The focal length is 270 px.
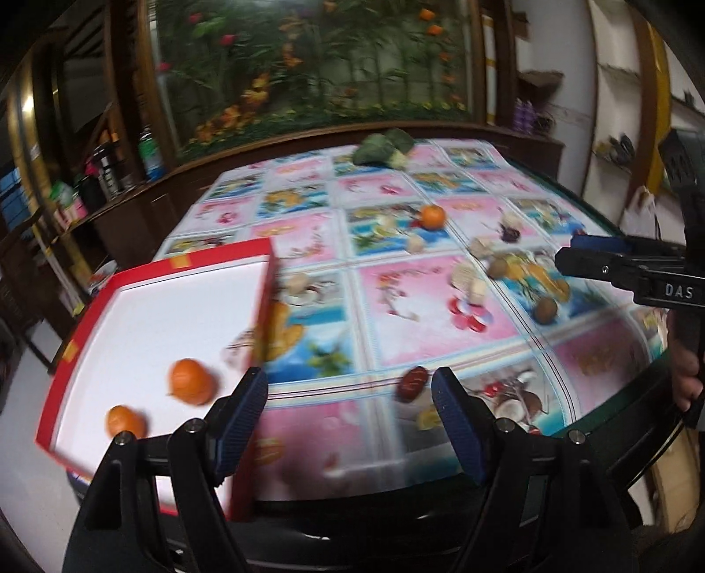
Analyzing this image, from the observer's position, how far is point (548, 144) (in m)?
1.13

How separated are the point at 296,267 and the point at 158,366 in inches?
7.16

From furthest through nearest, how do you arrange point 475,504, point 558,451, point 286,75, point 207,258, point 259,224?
point 286,75 > point 259,224 > point 207,258 > point 475,504 > point 558,451

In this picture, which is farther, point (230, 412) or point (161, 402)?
point (161, 402)

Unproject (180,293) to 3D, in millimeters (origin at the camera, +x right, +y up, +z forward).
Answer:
(-195, 6, 270)

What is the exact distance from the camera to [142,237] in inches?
47.19

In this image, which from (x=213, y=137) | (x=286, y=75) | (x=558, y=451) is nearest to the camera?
(x=558, y=451)

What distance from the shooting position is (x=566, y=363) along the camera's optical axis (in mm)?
168

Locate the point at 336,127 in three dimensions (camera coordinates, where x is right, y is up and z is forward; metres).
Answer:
(-0.069, 0.878, 1.198)

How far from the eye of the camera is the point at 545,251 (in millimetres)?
287

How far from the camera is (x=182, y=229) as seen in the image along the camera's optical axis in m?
0.41

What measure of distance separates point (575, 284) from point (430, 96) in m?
1.48

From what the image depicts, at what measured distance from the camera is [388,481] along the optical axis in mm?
134

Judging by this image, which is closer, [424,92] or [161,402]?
[161,402]

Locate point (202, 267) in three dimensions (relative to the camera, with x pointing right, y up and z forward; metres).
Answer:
(-0.175, 0.037, 0.290)

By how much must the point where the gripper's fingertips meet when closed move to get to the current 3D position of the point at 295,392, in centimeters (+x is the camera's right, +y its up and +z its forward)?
(-3.9, -3.3, 5.6)

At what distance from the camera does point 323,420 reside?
168 mm

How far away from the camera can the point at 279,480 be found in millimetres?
138

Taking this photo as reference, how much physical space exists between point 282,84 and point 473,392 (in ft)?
4.89

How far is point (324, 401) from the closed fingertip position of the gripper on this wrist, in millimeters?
63

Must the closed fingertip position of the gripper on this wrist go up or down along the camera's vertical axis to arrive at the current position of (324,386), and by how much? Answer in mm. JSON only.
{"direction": "down", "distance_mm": 29}

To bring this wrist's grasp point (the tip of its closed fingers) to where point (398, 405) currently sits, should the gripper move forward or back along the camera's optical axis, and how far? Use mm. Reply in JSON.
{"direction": "forward", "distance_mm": 41}

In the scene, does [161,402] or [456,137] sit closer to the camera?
[161,402]

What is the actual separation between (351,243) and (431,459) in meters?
0.26

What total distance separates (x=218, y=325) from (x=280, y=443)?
0.410ft

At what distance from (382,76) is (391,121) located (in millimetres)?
281

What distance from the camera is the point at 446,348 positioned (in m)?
0.20
